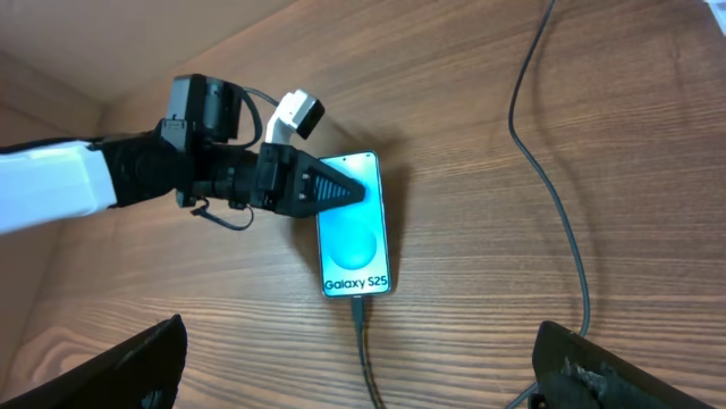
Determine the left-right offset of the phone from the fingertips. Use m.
left: 0.009 m

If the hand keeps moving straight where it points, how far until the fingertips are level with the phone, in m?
0.259 m

